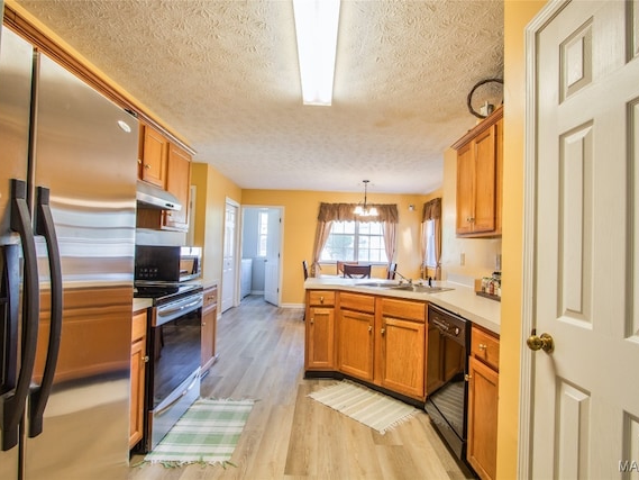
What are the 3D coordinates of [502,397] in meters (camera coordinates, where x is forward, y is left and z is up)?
(1.28, -0.80, -0.69)

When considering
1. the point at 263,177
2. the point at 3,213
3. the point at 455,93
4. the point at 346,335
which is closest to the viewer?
the point at 3,213

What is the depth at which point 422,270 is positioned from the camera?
6.15m

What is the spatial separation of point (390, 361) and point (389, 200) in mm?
4522

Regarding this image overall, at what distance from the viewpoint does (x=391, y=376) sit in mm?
2433

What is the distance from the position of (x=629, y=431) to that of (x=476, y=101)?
7.76ft

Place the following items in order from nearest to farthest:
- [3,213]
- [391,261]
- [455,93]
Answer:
[3,213]
[455,93]
[391,261]

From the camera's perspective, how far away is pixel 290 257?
636cm

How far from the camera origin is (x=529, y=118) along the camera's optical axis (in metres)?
1.10

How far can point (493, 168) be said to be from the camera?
1844 millimetres

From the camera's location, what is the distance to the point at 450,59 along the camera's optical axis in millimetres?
1866

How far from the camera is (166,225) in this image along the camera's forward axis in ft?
9.07

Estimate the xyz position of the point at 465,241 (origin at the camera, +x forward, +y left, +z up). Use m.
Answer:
(2.94, -1.47, -0.01)

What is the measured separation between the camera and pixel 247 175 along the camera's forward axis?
5.25m

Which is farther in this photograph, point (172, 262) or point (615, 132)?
point (172, 262)

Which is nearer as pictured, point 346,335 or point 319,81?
point 319,81

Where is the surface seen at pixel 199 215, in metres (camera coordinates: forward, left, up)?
(4.51, 1.76, 0.37)

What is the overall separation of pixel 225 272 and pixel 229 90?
3.77 m

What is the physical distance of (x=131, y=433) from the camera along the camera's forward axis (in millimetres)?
1707

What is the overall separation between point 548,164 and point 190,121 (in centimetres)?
303

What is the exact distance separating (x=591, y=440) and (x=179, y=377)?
2.19 meters

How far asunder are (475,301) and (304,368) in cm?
172
